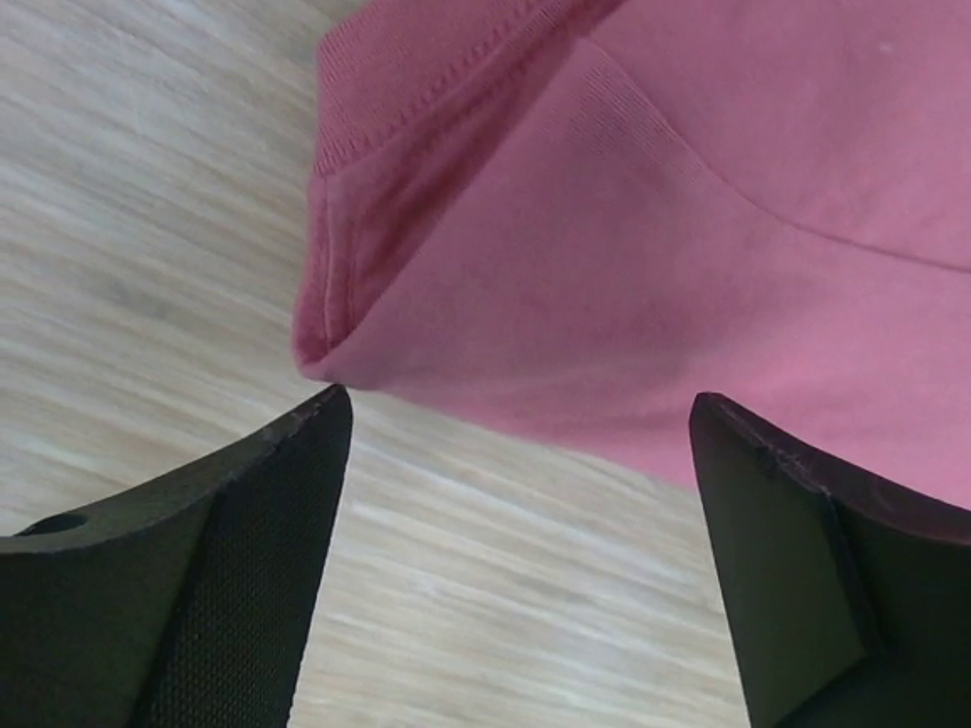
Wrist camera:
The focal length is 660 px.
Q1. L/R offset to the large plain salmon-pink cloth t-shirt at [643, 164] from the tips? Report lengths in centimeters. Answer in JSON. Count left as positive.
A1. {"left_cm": -2.7}

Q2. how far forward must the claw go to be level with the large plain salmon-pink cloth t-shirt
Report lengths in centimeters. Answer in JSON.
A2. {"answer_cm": 4.4}

